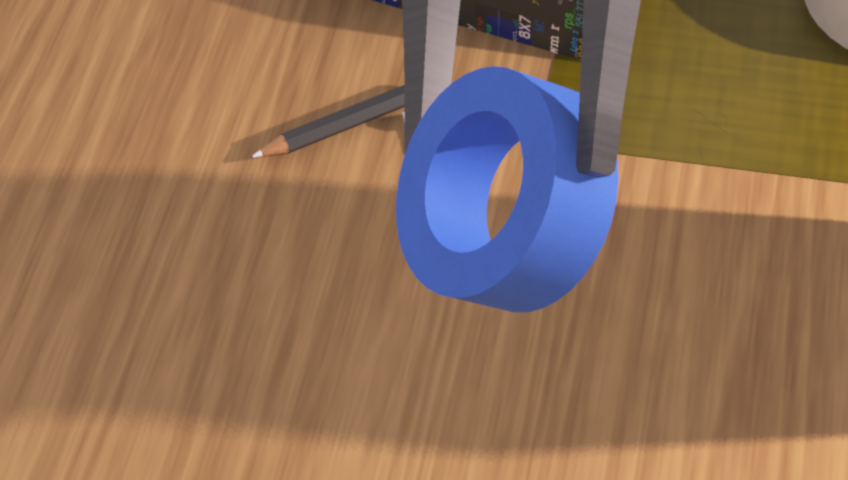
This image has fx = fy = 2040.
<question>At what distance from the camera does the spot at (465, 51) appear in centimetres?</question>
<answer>96.1</answer>
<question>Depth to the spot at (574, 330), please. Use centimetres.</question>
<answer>84.5</answer>
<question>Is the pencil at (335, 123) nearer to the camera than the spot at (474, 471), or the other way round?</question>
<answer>spot at (474, 471)</answer>
